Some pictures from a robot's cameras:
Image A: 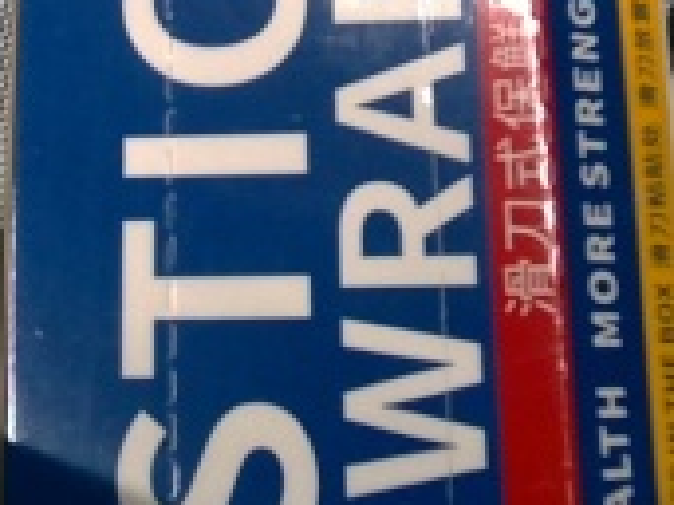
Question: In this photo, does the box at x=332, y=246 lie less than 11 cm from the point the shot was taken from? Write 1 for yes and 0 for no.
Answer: 1

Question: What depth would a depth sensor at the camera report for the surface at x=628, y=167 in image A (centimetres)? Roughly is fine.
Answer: roughly 8 cm

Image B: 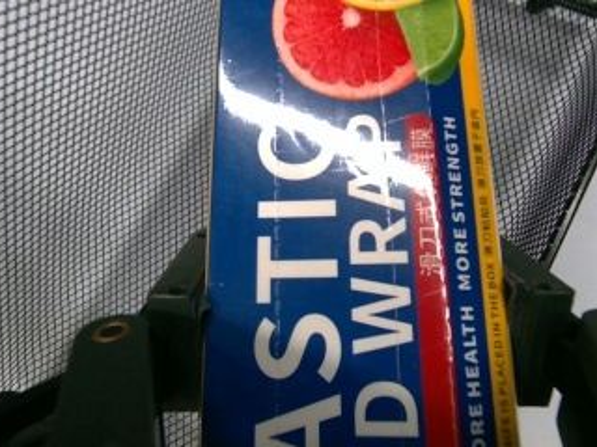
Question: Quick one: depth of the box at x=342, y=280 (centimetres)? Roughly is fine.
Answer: roughly 7 cm

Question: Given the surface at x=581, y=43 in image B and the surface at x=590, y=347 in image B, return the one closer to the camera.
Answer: the surface at x=590, y=347 in image B

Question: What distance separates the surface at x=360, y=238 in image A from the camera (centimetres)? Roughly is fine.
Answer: roughly 7 cm

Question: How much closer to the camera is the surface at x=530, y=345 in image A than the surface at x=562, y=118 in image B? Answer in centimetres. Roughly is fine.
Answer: 12 cm

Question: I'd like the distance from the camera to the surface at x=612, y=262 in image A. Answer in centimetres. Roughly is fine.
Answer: roughly 8 cm

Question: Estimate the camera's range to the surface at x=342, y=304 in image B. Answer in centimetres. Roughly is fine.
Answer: roughly 7 cm

